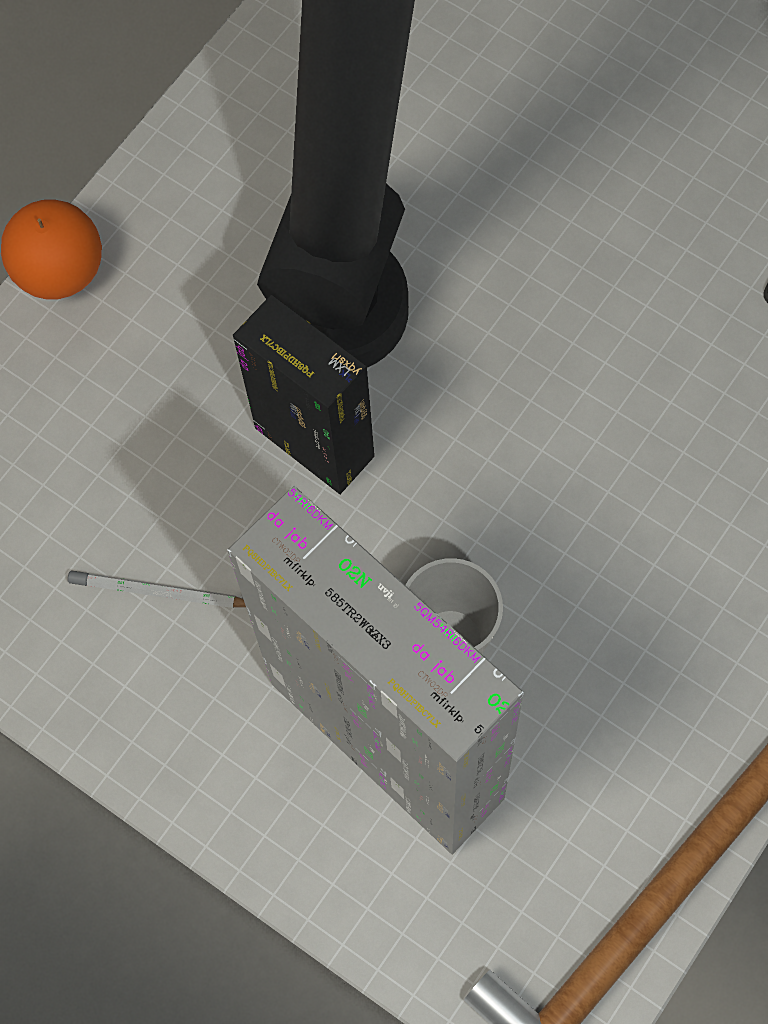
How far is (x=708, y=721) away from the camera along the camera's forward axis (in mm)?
1272

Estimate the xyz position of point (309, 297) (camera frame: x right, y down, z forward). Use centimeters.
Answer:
(-5.3, -15.3, 127.8)

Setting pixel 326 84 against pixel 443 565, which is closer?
pixel 326 84

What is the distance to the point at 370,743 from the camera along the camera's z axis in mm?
1146

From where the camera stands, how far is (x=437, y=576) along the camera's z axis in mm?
1248

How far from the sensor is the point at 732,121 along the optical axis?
1.442 metres

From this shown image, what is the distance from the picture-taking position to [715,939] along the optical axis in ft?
6.945

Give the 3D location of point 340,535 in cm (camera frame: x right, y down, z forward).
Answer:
(-2.5, 1.3, 101.3)

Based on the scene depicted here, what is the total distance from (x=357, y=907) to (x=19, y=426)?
17.53 inches

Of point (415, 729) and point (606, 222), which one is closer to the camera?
point (415, 729)

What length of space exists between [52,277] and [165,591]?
25.5 cm

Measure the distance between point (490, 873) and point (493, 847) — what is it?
18mm

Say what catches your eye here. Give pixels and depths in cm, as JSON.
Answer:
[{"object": "pencil", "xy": [155, 589], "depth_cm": 130.8}]

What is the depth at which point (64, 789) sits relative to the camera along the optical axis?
2.200 metres

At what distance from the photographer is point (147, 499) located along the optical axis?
4.404 ft

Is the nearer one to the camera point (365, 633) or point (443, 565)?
point (365, 633)

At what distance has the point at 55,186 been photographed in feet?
8.194

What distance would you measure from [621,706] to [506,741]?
9.31 inches
